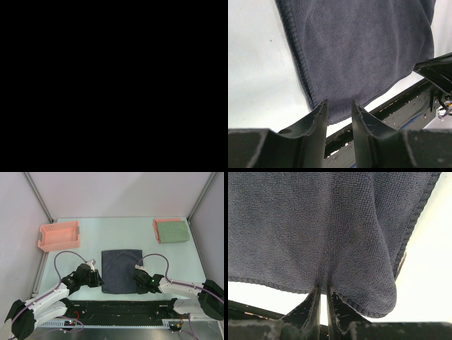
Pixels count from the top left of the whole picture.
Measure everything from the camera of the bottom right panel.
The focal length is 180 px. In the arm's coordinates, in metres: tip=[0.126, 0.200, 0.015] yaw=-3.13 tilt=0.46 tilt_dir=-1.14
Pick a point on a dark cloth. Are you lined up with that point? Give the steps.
Dark cloth: at (270, 222)
Going straight down, the gripper lands at: (324, 288)
Gap right in the image ~ -0.038 m
Gap up in the image ~ 0.054 m
Image right, in the arm's axes = (cos(yaw), sin(yaw)) = (cos(-3.13), sin(-3.13)) = (-1.000, -0.012)
Image up, in the arm's axes = (-sin(yaw), cos(yaw)) = (0.012, -1.000)
Move = gap right * image right + gap up * image up = -0.038 * (-1.000, -0.012) + 0.054 * (0.012, -1.000) = (0.039, -0.054) m
Target = tip + move = (0.126, 0.200) + (0.039, -0.054) = (0.165, 0.146) m
Distance to move = sqrt(0.039**2 + (-0.054)**2) = 0.067 m
Lined up (within 0.02 m)? 0.067 >= 0.02, so no
